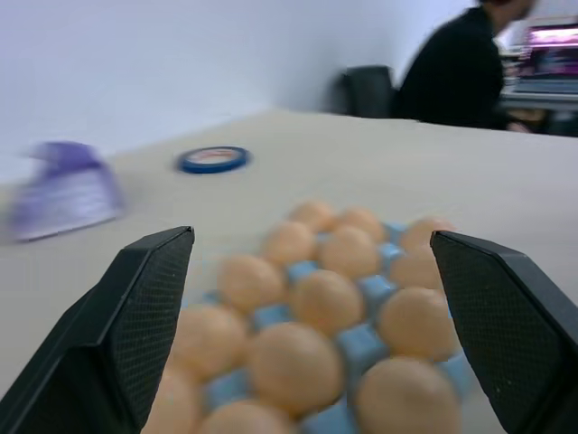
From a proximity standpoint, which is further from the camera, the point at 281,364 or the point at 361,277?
the point at 361,277

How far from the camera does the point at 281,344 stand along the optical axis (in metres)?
0.167

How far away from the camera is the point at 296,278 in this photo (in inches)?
8.84

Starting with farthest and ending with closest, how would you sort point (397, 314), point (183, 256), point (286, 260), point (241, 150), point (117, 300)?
point (241, 150) > point (286, 260) > point (397, 314) > point (183, 256) > point (117, 300)

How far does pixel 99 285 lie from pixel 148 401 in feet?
0.085

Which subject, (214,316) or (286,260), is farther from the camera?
(286,260)

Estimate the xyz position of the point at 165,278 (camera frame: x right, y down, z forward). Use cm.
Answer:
(-2.8, 1.4, 8.1)

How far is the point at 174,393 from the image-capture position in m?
0.150

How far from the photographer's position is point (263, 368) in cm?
16.1

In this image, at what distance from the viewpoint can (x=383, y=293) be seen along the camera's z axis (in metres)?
0.203

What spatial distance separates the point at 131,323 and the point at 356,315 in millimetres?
145

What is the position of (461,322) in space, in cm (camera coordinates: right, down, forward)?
(4.2, 2.5, 8.6)

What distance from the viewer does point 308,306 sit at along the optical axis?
0.649 ft

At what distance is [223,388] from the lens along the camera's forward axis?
6.35 inches

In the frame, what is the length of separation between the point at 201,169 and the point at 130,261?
483 mm

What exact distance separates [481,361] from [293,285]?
0.151 metres

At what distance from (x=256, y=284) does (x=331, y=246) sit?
0.204 ft

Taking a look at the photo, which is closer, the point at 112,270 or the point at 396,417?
the point at 112,270

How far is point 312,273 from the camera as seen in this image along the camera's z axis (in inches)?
8.43

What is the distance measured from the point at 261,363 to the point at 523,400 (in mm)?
119

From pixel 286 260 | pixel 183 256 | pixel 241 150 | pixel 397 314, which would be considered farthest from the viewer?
pixel 241 150

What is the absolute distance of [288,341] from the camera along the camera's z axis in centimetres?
16.6

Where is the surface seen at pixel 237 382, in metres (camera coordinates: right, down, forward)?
(-0.024, 0.076, 0.164)
